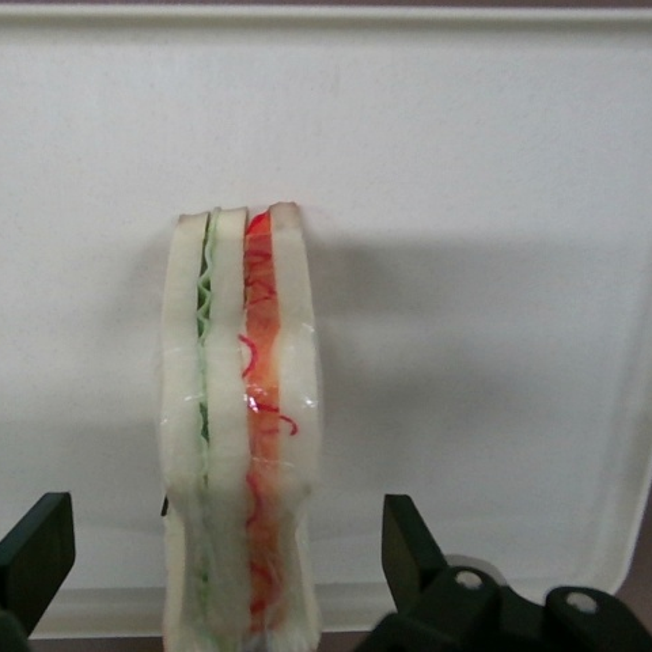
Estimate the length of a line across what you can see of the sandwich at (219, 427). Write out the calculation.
True span ≈ 4.8 cm
Edge pixels: (159, 427), (319, 427)
Span in the image = 319 − 159 = 160 px
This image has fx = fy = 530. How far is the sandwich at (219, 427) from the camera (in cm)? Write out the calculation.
Distance = focal length × true span ÷ span in the image = 530 × 4.8 ÷ 160 = 15.9 cm
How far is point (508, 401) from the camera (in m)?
0.23
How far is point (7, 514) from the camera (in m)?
0.24
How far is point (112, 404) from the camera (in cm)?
22.6
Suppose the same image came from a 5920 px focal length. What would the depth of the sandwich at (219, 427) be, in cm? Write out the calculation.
Distance = focal length × true span ÷ span in the image = 5920 × 4.8 ÷ 160 = 177.6 cm
